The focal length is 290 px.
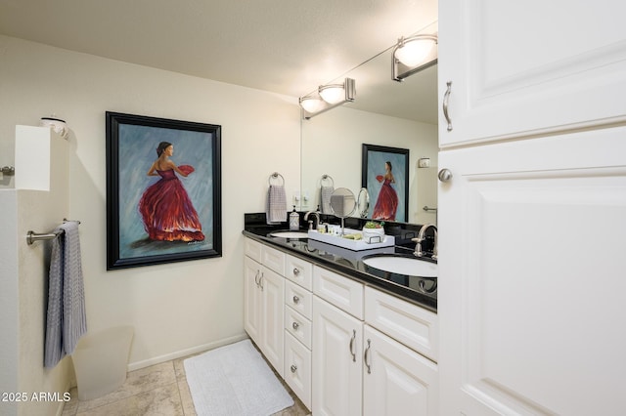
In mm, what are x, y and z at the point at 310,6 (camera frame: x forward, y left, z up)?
(1454, 12, 1023)

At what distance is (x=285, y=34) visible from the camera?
5.61 feet

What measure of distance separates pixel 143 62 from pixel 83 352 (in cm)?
196

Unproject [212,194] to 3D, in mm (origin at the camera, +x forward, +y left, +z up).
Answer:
(2363, 825, 109)

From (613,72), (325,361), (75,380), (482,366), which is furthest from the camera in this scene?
(75,380)

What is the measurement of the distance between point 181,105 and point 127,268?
1.29 meters

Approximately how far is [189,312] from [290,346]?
1067mm

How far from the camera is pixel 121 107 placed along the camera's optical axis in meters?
2.04

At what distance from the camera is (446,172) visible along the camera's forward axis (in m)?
0.81

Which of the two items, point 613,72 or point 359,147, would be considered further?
point 359,147

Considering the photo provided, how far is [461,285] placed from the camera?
767 mm

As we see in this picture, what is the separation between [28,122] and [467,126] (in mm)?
2399

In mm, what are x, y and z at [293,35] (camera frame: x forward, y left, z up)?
(1718, 114, 1033)

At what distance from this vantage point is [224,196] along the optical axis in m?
2.45

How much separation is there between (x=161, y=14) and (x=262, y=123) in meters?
1.16

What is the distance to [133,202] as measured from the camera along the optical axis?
6.84 feet

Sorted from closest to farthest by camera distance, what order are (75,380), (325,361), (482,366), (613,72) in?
(613,72) < (482,366) < (325,361) < (75,380)

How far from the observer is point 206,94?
2350 millimetres

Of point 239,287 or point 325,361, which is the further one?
point 239,287

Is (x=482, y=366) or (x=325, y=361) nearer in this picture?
(x=482, y=366)

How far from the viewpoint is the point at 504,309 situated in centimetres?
68

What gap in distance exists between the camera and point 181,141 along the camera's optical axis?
2.23 metres

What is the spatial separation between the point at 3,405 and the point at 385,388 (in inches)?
58.4
